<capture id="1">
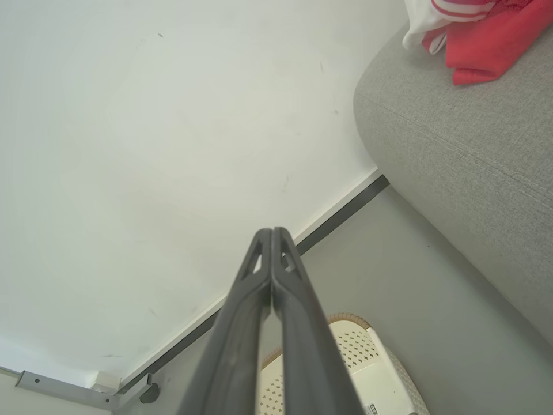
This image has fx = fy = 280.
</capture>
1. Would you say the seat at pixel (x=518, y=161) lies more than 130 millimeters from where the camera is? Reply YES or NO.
YES
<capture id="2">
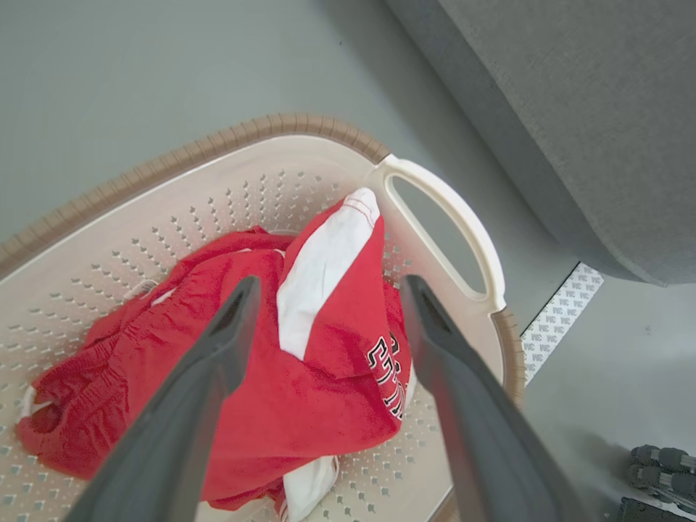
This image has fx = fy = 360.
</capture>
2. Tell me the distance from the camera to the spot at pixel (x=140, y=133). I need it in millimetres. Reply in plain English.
313 millimeters from the camera.
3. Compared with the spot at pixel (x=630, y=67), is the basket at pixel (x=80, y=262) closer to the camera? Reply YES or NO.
YES
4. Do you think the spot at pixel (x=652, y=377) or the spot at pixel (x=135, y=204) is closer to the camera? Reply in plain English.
It's the spot at pixel (x=135, y=204).
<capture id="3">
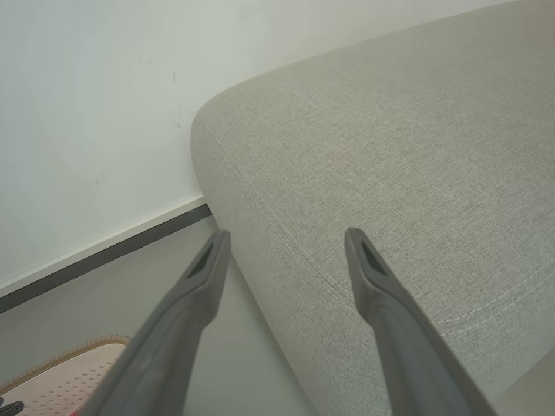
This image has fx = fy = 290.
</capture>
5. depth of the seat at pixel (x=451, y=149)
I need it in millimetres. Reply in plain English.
Approximately 258 millimeters.
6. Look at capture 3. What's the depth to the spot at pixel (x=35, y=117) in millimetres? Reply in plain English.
Approximately 540 millimeters.
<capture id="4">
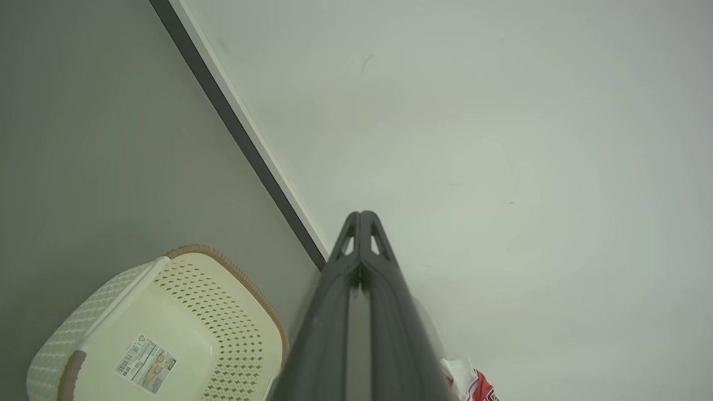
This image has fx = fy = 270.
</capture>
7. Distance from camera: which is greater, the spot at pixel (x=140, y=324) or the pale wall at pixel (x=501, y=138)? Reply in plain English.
The pale wall at pixel (x=501, y=138) is further.
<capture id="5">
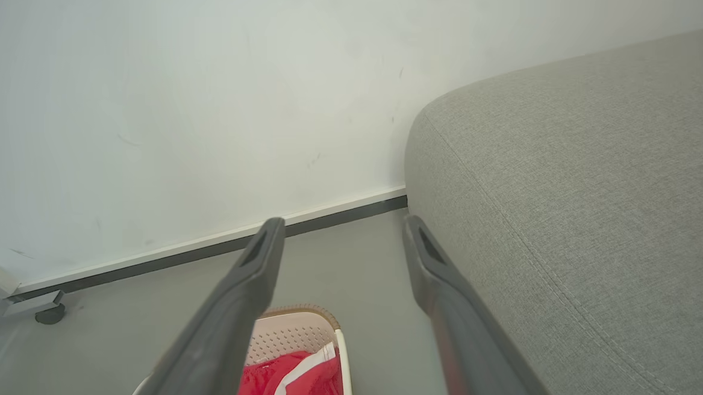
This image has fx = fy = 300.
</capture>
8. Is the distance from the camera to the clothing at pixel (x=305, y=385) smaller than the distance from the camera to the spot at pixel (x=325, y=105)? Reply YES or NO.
YES
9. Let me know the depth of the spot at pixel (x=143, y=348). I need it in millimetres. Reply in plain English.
That's 641 millimeters.
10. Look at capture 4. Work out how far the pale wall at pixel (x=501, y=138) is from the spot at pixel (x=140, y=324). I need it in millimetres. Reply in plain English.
Straight line: 759 millimeters.
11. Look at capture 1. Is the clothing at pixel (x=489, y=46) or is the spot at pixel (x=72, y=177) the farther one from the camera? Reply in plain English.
Farther: the spot at pixel (x=72, y=177)
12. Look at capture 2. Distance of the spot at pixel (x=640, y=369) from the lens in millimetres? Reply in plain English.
It's 439 millimeters away.
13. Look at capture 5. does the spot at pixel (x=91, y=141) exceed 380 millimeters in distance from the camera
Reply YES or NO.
YES
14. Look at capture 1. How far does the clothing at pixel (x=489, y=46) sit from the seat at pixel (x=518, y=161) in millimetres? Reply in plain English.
Around 111 millimeters.
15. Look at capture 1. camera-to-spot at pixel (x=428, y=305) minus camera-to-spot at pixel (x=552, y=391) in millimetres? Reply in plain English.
By about 183 millimeters.
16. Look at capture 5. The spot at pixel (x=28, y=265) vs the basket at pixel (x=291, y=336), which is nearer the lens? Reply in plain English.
That's the basket at pixel (x=291, y=336).
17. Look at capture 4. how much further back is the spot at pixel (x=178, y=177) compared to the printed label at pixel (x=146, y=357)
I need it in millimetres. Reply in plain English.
I'd say 103 millimeters.
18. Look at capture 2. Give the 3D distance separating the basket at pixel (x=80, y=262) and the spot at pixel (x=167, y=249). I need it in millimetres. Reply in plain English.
About 54 millimeters.
